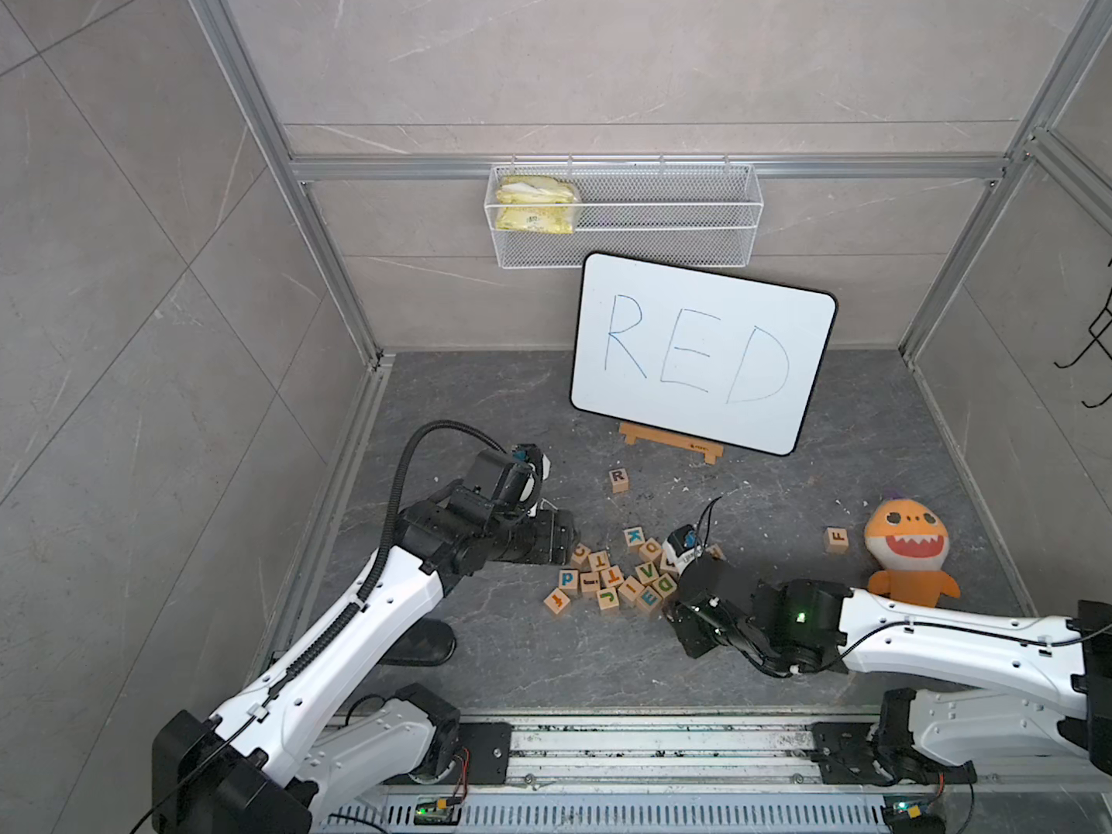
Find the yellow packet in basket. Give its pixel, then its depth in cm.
(536, 205), 88.8 cm
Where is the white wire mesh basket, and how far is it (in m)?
(548, 214), 0.888 m
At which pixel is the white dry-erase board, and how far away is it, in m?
(664, 346), 0.981 m
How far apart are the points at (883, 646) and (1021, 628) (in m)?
0.108
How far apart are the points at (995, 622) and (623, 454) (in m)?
0.664
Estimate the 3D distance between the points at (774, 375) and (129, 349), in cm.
88.1
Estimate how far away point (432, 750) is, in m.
0.647
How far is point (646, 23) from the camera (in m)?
0.787
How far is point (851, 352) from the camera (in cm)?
124.0
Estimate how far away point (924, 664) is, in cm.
49.4
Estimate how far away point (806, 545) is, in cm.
94.8
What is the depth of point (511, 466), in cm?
60.2
